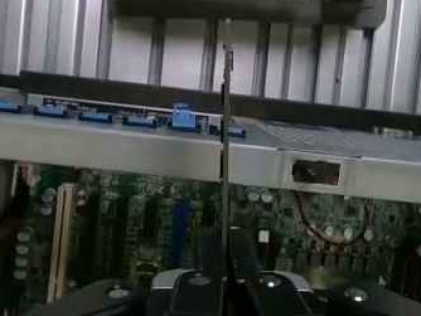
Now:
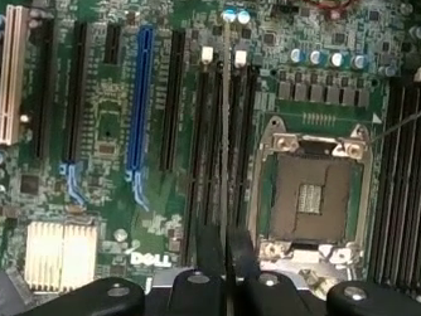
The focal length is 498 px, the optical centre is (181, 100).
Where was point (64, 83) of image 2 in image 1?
[107, 249]
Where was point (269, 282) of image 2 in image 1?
on the gripper
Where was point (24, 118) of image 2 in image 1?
[72, 283]
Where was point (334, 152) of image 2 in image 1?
hidden
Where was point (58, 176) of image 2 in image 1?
out of view
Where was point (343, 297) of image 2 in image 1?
on the gripper
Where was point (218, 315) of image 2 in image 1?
on the gripper
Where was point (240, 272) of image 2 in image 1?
on the gripper
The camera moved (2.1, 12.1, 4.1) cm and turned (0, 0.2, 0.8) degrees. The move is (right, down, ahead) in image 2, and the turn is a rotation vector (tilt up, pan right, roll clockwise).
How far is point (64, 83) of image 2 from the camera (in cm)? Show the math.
In image 1: (107, 249)
Lens distortion: small
Corrected for the turn = (107, 249) rotated by (0, -0.2, -0.8) degrees = (107, 250)
Shift in y = 250 - 83 = 167 px
Pixels from centre = 250 - 100 = 150 px
Depth = (focal length × move down - pixels from centre × move ahead) / shift = (498 × 12.1 - 150 × 4.1) / 167 = (6025.8 - 615) / 167 = 5410.8 / 167 = 32.4 cm
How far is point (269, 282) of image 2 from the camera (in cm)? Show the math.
In image 1: it moves with the camera, so can't triangulate
Estimated depth ≈ 10.9 cm
